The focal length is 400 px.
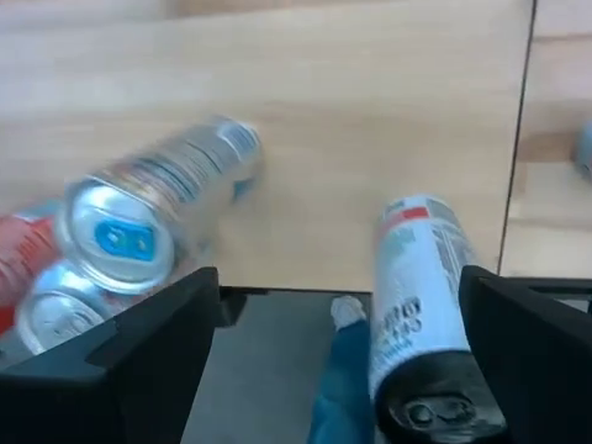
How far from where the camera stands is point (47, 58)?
28.2 centimetres

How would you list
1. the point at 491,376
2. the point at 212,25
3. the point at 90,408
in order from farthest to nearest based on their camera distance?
the point at 212,25, the point at 491,376, the point at 90,408

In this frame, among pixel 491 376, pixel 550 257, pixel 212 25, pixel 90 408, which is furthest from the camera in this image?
pixel 550 257

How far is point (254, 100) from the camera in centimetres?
26.7

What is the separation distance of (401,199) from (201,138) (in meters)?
0.135

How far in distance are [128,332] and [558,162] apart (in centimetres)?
32.2

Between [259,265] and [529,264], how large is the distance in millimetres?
223

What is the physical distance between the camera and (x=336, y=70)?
25.1cm

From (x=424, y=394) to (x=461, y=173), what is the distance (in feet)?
0.541

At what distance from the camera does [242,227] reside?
30.7 centimetres

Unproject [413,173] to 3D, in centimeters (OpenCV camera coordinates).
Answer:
(8.0, -3.3, 26.8)

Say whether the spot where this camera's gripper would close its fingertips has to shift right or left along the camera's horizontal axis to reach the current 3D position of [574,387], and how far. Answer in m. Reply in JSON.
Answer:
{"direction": "right", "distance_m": 0.033}

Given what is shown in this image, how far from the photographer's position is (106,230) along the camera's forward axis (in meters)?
0.169

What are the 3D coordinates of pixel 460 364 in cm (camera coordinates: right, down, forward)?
(5.9, 5.1, 14.1)

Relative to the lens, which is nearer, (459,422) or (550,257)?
(459,422)

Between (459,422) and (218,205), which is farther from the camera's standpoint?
(218,205)

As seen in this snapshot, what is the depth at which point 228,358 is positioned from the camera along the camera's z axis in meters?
0.492

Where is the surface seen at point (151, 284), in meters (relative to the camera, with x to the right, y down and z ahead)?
(-0.063, 0.027, 0.174)

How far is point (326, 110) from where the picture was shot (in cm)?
26.2

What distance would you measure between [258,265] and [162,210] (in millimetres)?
161

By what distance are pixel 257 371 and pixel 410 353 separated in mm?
382

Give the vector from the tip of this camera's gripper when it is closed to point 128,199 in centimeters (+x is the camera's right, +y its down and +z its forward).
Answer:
(-8.1, -2.8, 5.4)

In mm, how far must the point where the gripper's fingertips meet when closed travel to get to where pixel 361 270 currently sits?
200

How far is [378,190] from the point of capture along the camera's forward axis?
0.277 m

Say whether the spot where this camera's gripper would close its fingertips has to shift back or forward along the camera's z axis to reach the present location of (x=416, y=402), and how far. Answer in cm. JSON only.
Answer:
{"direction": "forward", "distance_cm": 3.6}

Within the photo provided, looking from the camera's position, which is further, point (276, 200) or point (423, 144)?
point (276, 200)

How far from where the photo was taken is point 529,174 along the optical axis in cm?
29.7
